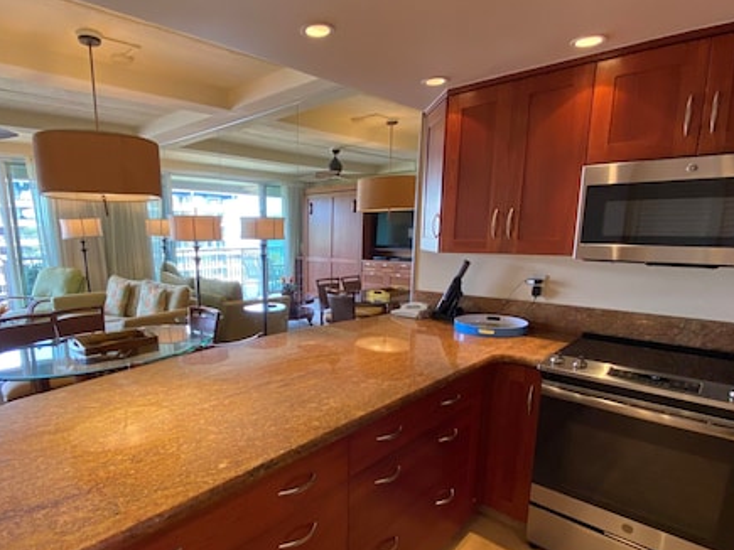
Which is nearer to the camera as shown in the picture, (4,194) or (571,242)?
(571,242)

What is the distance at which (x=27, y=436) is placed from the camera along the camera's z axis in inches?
41.6

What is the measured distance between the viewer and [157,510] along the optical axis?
77 centimetres

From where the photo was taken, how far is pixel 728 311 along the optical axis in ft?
7.19

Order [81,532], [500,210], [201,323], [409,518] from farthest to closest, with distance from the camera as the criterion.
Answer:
[201,323] → [500,210] → [409,518] → [81,532]

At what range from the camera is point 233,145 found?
5938 millimetres

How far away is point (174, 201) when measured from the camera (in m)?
7.27

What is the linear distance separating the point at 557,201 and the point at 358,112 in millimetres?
3045

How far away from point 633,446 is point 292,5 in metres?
1.99

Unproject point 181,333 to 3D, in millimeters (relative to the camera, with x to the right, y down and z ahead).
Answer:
(-1441, 453, 3190)

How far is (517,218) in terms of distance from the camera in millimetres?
2324

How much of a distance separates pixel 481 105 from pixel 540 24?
62 cm

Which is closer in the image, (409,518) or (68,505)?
(68,505)

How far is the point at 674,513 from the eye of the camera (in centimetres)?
171

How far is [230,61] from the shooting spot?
10.4ft

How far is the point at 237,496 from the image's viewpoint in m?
0.95

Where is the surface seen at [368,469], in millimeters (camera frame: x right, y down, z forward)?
(-2, 632, 1375)

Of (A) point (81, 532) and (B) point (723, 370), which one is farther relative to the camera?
(B) point (723, 370)

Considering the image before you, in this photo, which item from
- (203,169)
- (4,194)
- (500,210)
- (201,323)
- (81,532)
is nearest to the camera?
(81,532)

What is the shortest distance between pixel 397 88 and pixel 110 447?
2.18 metres

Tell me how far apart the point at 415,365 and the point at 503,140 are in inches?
48.5

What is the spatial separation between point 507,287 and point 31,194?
6248 mm

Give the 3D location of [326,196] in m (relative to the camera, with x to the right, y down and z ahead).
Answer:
(-0.78, -1.34, 7.92)
